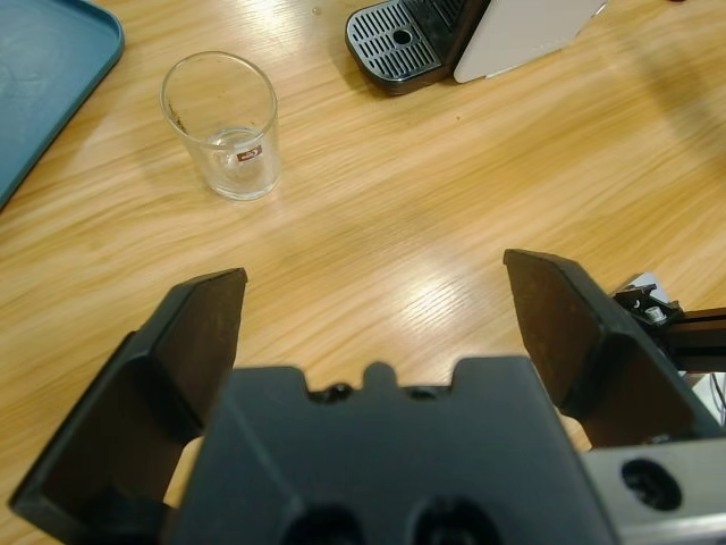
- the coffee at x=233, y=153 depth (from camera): 23 centimetres
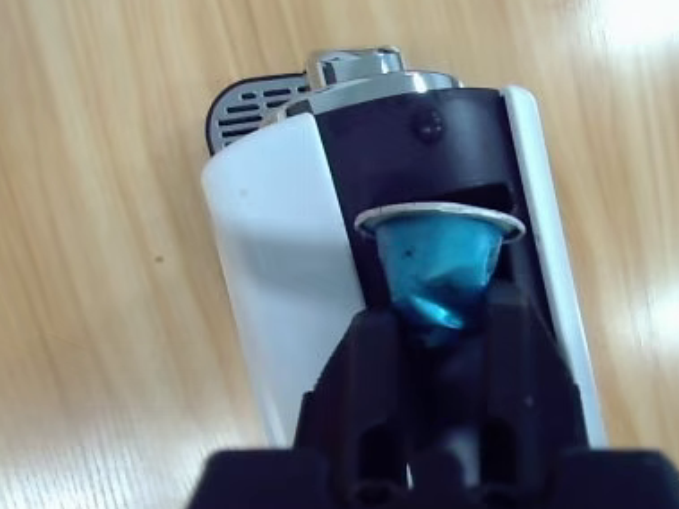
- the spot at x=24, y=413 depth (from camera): 31 centimetres
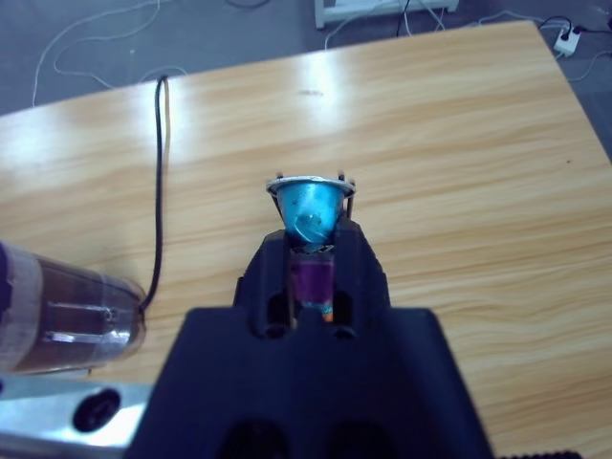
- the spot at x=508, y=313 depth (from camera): 31 centimetres
